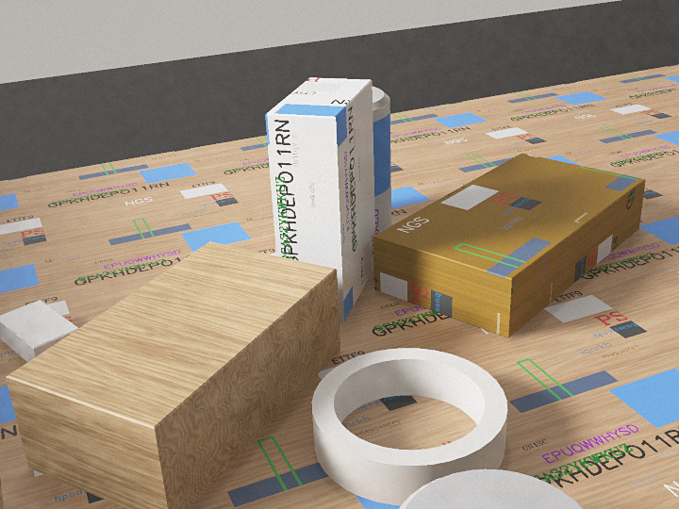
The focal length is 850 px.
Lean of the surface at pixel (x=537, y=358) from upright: 90°
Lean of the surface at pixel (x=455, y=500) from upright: 90°
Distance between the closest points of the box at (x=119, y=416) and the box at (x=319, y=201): 2.1 centimeters
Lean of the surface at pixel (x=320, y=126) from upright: 0°
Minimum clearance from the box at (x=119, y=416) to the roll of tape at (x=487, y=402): 2.3 centimeters
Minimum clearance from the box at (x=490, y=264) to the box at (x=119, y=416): 7.2 centimeters
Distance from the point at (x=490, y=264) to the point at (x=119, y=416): 24.8 centimeters
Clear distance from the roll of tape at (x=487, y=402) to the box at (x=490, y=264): 6.6 centimeters
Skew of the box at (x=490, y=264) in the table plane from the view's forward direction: 41°
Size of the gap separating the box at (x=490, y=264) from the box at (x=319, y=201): 0.8 centimeters
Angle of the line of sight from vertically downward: 64°
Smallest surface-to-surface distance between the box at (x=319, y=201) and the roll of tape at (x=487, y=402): 7.3 centimeters
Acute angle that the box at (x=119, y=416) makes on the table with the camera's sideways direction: 61°
